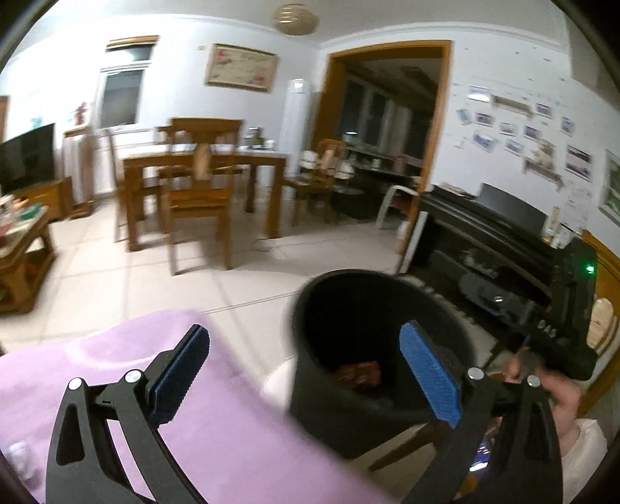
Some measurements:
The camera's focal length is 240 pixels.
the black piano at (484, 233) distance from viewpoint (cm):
113
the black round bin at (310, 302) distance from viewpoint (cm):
34
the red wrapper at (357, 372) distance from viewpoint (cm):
44
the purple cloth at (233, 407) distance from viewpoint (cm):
17
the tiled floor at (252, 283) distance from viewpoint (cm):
154
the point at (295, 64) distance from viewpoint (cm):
277
